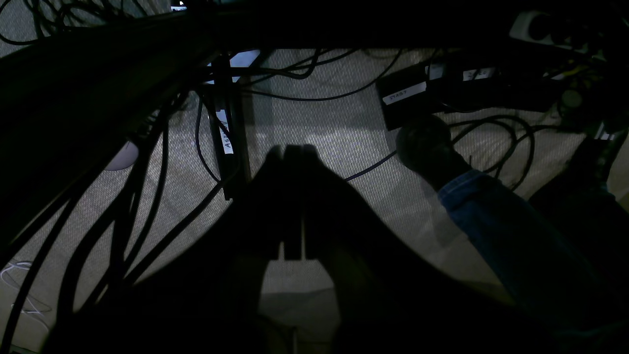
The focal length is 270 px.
The spot at (239, 166) appears at a camera distance of five hundred seventy-five millimetres.
Checking the spot at (173, 183) against the spot at (440, 220), the one with less depth is the spot at (173, 183).
The spot at (184, 179) lies at roughly six hundred five millimetres from the camera.
The spot at (347, 144) is at a depth of six hundred twenty-eight millimetres.
Along the camera's viewing axis, the spot at (500, 151) is six hundred ninety millimetres out.
